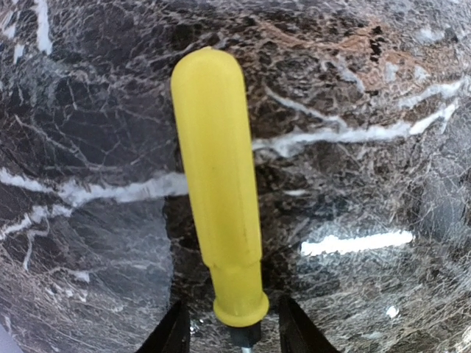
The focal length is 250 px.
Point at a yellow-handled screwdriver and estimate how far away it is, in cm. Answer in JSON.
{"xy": [208, 87], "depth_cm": 5.1}
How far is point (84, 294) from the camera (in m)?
0.10
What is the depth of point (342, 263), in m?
0.09
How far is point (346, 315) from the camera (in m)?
0.10
